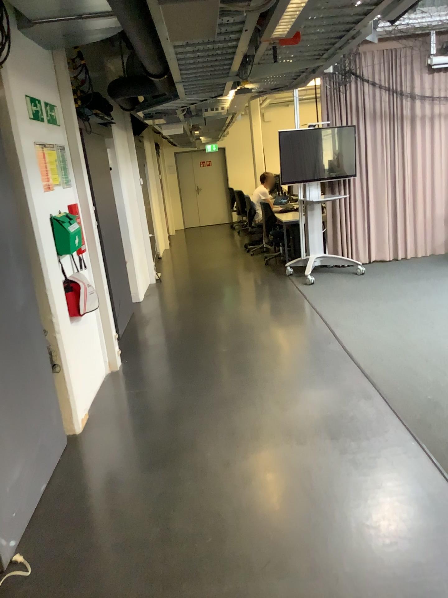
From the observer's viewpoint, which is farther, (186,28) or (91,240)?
(91,240)

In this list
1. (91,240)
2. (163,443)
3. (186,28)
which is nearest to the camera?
(186,28)

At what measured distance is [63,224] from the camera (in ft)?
10.7

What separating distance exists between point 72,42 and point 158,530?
9.97ft

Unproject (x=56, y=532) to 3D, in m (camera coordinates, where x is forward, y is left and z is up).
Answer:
(2.32, 0.78, -1.13)

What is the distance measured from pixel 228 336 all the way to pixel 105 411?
62.5 inches

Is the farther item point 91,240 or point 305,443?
point 91,240

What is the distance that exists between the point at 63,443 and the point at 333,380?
6.15 ft

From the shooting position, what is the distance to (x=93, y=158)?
4.53 metres

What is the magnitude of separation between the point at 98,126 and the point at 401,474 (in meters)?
3.94

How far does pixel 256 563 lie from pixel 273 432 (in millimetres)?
1009

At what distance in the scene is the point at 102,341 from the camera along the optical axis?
4.01 meters

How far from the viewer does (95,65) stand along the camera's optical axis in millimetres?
3736

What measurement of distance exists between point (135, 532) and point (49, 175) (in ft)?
7.25

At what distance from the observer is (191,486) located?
254 cm

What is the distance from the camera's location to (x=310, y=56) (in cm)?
291

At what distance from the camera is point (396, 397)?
10.5 ft

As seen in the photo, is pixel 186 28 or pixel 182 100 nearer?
pixel 186 28

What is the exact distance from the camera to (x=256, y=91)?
3.91 m

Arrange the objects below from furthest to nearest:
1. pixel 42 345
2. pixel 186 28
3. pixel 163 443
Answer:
pixel 163 443 → pixel 42 345 → pixel 186 28

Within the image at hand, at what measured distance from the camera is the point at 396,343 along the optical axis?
407 centimetres

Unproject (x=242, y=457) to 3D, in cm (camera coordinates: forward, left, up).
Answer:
(273, -11, -91)

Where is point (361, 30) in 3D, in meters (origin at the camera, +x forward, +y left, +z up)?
(2.59, -0.73, 1.37)
